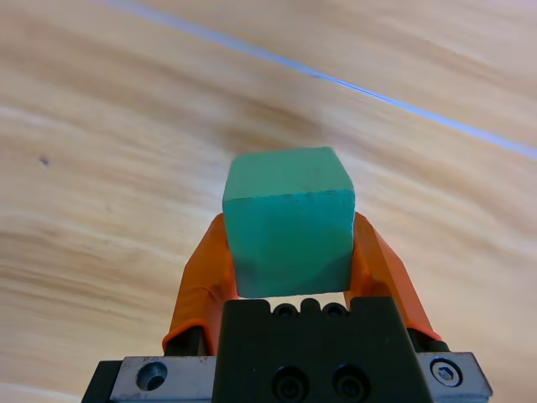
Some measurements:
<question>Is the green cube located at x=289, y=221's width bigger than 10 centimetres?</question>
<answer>No</answer>
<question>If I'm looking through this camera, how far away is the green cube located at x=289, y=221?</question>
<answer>10.0 centimetres</answer>
